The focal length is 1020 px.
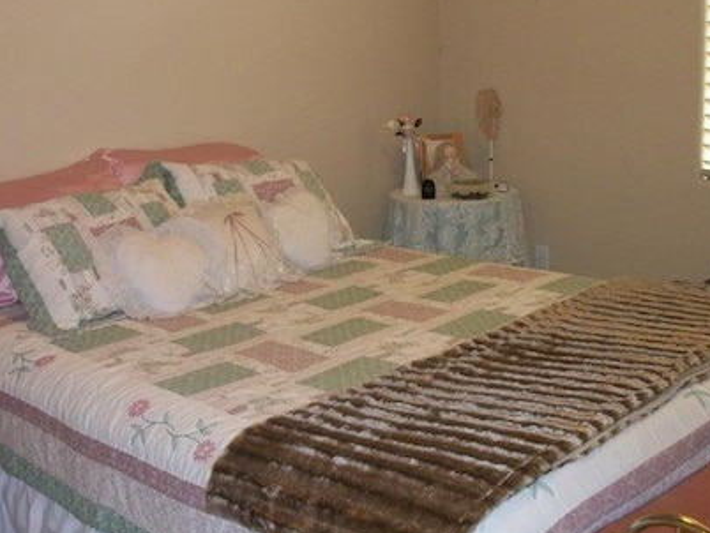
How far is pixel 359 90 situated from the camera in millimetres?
4344

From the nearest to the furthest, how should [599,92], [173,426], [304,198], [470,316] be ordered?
1. [173,426]
2. [470,316]
3. [304,198]
4. [599,92]

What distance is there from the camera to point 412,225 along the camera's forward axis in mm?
4106

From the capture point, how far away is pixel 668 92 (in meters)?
3.98

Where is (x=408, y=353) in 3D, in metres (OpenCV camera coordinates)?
(0.13, 0.21, 2.48)

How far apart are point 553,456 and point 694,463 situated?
1.49ft

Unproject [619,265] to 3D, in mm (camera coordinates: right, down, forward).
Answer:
(1093, -2, 4270)

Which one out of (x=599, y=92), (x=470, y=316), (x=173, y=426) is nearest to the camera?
(x=173, y=426)

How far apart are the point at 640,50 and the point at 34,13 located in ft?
7.46

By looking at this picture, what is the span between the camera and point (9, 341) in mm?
2679

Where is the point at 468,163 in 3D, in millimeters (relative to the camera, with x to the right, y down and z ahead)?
(518, -470, 4694)

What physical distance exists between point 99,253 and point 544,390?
4.50 feet

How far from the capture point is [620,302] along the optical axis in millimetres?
2839

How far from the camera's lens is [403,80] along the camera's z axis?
454 cm

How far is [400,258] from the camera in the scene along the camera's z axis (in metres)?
3.47

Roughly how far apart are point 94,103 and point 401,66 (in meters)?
1.60

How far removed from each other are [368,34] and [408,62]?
0.96 feet

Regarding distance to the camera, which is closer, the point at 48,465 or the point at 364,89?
the point at 48,465

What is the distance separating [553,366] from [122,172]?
5.48ft

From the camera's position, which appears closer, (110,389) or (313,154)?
(110,389)

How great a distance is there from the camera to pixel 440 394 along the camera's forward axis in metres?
2.19

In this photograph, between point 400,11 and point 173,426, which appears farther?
point 400,11

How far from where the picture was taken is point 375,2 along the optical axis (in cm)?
435
